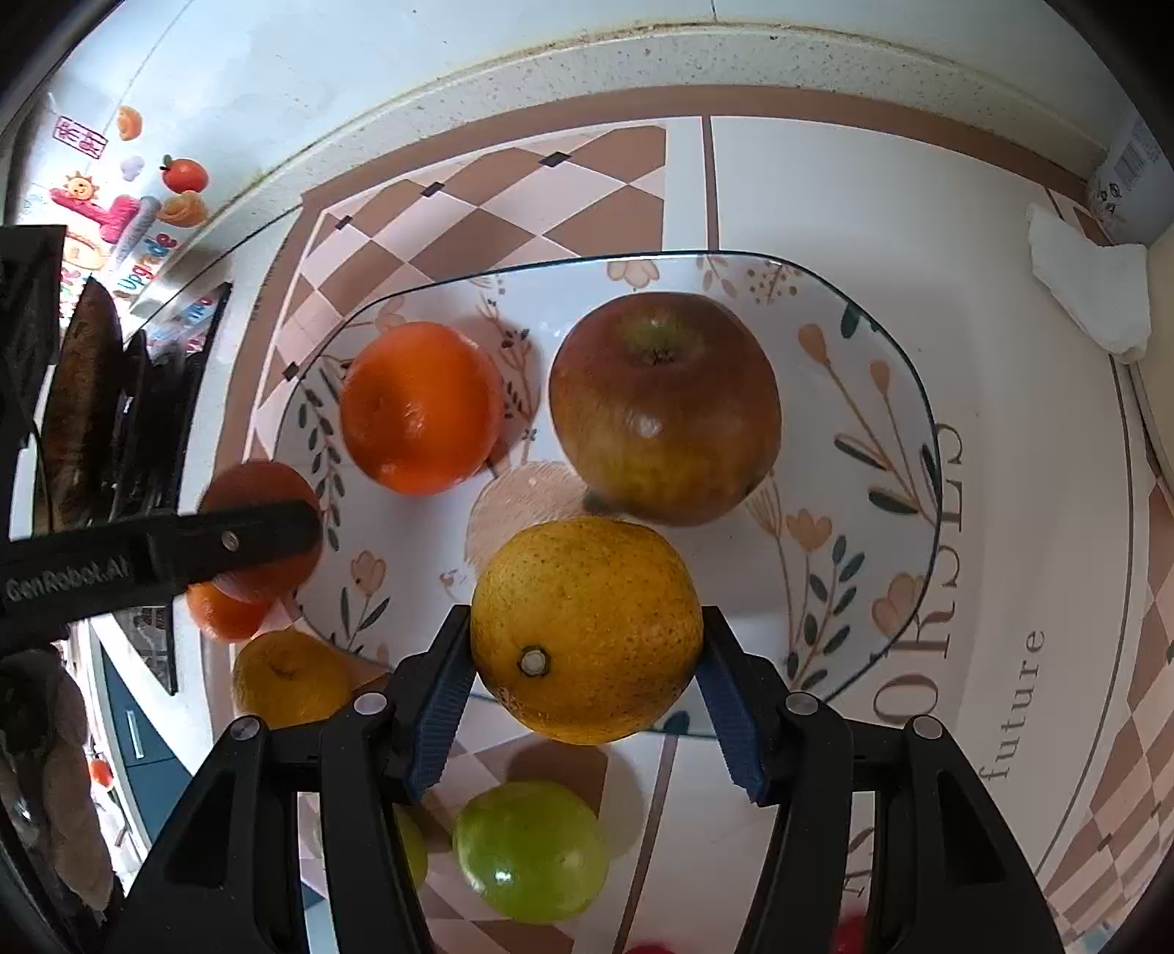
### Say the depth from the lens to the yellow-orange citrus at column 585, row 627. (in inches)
3.7 inches.

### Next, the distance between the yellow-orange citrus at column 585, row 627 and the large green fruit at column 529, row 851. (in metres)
0.090 metres.

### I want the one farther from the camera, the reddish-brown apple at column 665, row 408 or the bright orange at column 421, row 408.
The bright orange.

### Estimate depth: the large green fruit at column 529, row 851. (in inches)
4.4 inches.

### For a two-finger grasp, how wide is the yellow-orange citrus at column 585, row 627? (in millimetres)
55 millimetres.

